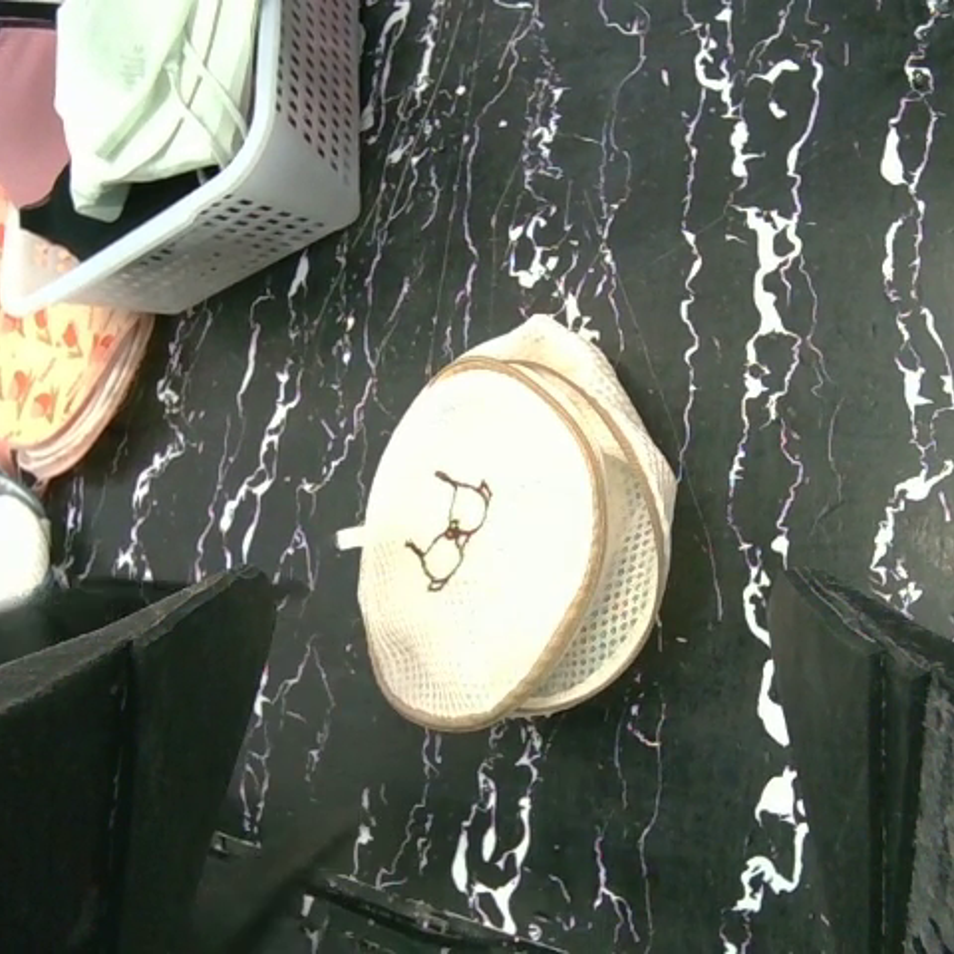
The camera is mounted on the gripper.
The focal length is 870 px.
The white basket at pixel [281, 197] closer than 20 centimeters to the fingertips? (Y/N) N
